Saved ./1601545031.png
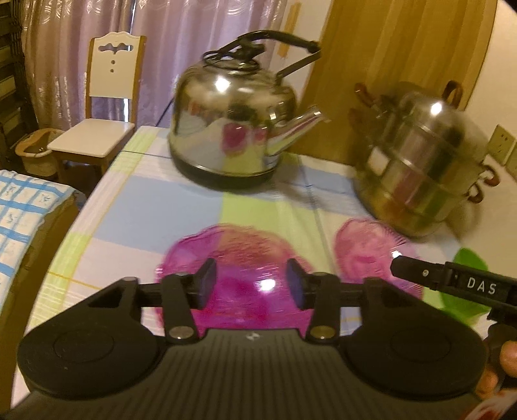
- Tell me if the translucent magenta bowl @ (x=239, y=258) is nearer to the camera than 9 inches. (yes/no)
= No
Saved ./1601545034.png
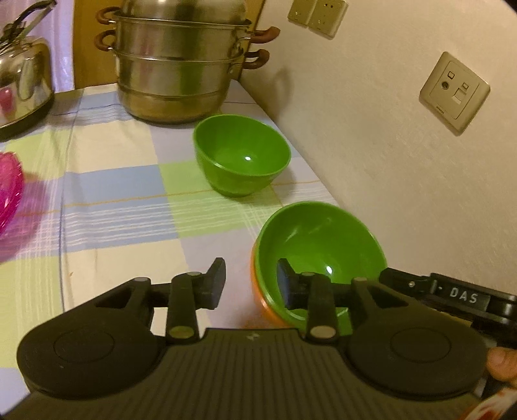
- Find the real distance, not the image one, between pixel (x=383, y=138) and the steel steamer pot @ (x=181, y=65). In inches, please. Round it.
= 14
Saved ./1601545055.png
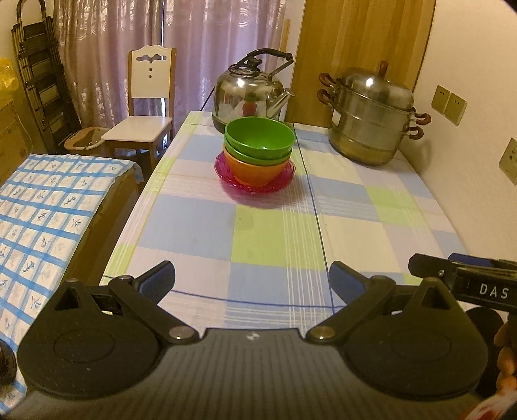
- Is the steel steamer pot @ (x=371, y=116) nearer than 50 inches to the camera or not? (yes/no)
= Yes
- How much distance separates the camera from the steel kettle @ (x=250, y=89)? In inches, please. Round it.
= 25
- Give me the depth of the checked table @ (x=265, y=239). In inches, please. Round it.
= 18
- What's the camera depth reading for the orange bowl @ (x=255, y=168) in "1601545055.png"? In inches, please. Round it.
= 19
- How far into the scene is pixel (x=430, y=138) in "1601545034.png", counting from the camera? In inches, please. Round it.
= 10
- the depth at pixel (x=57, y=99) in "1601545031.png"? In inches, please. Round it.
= 46
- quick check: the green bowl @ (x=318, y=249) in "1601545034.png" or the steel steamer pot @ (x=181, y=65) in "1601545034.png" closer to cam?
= green bowl
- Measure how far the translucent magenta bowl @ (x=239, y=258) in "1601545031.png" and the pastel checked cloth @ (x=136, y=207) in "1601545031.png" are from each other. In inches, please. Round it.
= 7
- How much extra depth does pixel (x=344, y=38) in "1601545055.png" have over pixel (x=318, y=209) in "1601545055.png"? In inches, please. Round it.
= 5
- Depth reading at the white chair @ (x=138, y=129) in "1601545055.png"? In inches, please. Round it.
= 57
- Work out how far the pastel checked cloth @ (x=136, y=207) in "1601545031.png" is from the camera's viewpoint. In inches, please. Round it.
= 13
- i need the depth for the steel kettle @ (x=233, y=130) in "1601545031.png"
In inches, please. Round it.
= 14
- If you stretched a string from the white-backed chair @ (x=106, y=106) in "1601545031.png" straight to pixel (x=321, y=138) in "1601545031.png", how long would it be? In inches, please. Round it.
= 53
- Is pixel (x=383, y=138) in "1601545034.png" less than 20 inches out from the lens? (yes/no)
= Yes
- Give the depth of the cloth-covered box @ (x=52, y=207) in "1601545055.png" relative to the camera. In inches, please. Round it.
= 30
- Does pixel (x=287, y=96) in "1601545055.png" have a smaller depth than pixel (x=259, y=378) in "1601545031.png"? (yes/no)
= No
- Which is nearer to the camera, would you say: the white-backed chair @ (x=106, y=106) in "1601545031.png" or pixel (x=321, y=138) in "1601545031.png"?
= pixel (x=321, y=138) in "1601545031.png"
